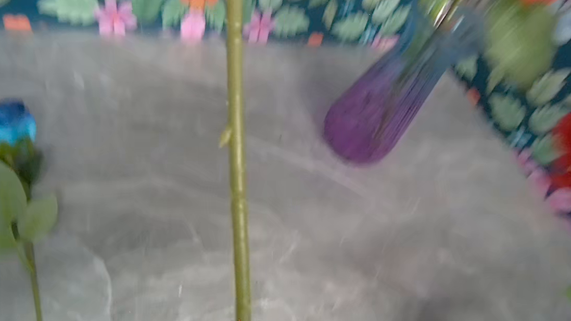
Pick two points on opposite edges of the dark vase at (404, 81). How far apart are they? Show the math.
Actual span: about 7.5 cm
Opposite edges: (378, 59), (425, 100)
Apparent span = sqrt((425 - 378)^2 + (100 - 59)^2) = 62 px
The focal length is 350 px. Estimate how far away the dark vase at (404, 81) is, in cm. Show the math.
Distance = focal length * actual span / apparent span = 350 * 7.5 / 62 = 42.3 cm
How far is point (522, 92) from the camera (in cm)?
69.0
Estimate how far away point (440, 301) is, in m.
0.436
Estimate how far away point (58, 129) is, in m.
0.407
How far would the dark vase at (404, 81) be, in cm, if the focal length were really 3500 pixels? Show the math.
Distance = focal length * actual span / apparent span = 3500 * 7.5 / 62 = 423.4 cm
